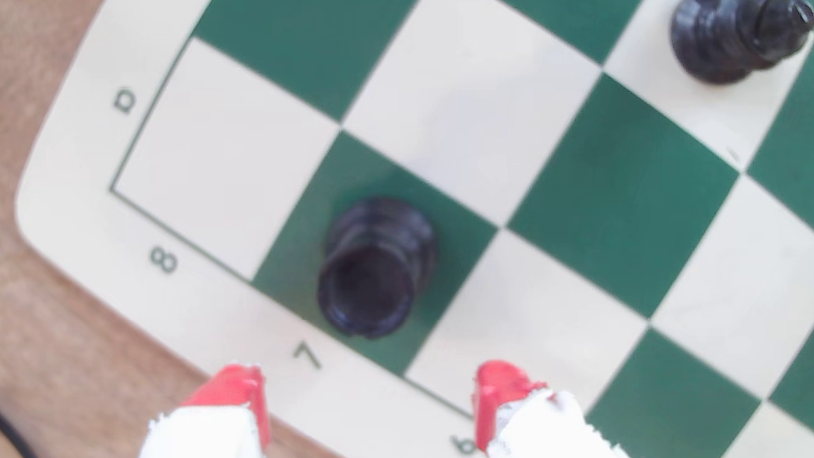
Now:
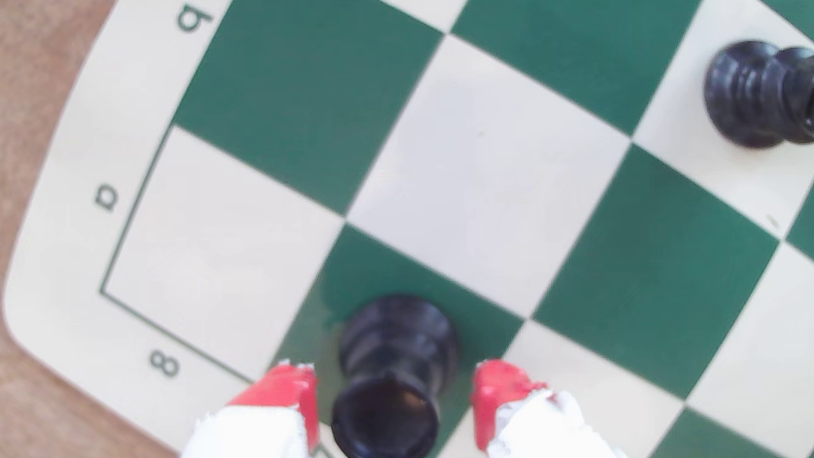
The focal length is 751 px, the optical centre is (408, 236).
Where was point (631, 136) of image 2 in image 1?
[601, 66]
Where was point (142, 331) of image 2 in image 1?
[146, 228]
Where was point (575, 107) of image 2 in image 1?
[553, 38]
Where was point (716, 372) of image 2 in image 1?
[680, 293]
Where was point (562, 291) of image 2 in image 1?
[535, 203]
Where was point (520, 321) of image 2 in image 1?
[495, 229]
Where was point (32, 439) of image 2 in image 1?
[27, 338]
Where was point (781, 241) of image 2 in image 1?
[740, 173]
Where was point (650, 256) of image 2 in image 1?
[617, 176]
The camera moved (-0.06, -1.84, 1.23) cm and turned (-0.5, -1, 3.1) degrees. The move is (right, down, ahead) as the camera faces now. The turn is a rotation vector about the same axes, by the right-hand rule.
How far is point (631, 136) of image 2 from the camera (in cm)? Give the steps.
Match in image 1: (601, 66)
Lens distortion: too large to triangulate
Depth by eye ≈ 12.2 cm
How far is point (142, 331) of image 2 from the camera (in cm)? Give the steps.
Match in image 1: (146, 228)
Lens distortion: too large to triangulate
Depth by eye ≈ 13.4 cm
